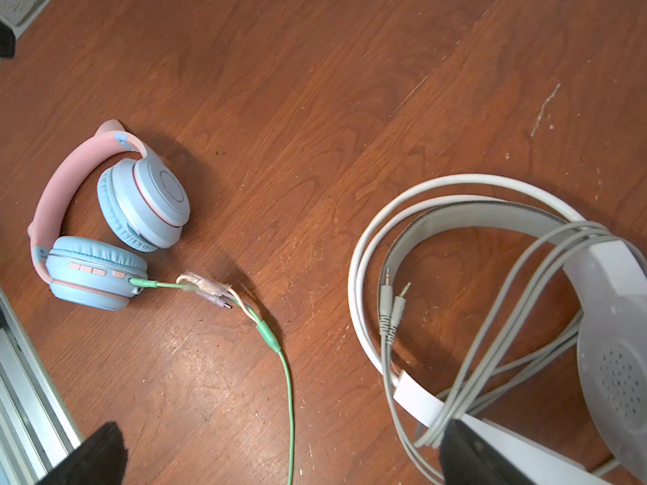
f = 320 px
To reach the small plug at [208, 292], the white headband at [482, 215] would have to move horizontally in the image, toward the left.
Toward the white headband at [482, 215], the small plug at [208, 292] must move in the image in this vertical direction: up.
